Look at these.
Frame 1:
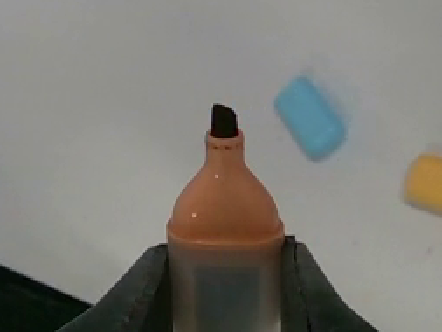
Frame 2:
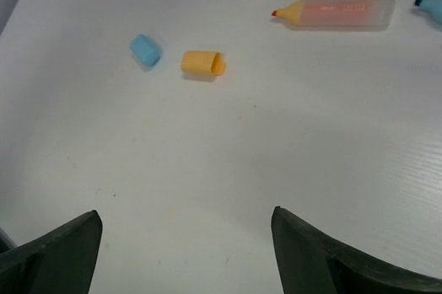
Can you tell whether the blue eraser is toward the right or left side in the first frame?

right

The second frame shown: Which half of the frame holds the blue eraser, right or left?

left

